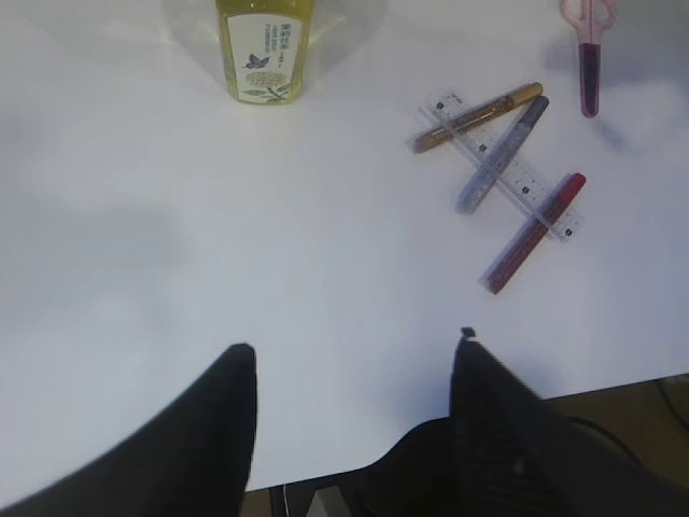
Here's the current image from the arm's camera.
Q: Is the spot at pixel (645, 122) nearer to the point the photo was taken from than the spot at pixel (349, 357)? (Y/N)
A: N
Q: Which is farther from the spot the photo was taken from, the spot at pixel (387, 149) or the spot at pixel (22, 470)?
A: The spot at pixel (387, 149)
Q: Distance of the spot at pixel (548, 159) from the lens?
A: 467 millimetres
